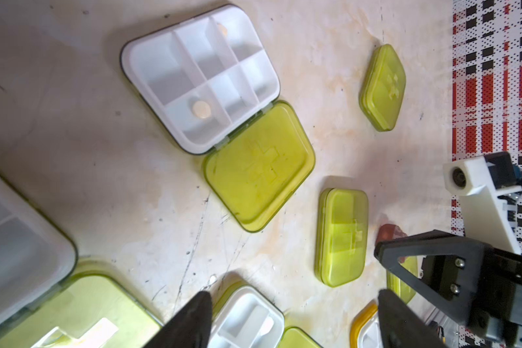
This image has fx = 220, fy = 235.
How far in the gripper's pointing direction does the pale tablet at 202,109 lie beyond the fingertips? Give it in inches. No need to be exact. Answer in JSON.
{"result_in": 4}

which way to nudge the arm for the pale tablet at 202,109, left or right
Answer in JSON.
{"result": "left"}

